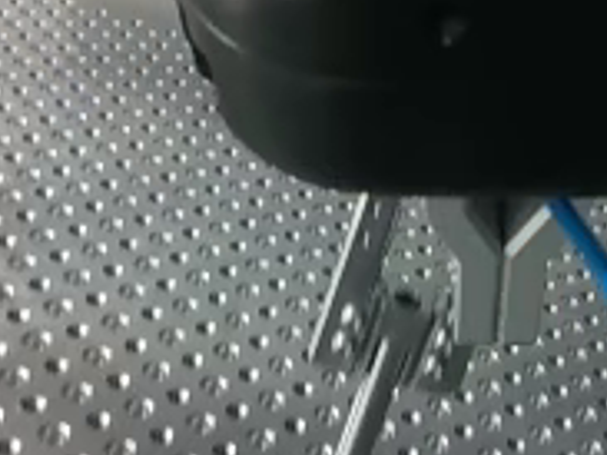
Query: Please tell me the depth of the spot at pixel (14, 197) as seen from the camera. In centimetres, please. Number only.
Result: 42.2
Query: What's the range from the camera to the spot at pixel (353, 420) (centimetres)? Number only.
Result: 21.6
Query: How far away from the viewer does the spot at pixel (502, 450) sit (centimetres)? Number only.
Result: 35.2
